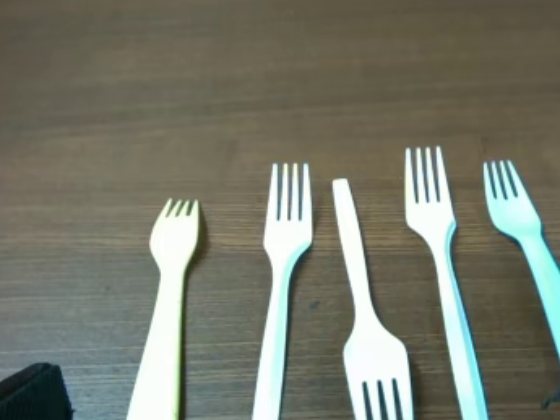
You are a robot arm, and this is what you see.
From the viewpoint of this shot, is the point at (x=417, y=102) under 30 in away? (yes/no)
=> yes
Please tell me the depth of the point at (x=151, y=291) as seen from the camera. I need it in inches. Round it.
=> roughly 11 in
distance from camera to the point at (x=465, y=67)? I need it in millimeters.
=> roughly 404 mm
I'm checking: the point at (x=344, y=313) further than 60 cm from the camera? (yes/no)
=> no
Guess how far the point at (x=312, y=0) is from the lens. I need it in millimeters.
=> roughly 512 mm
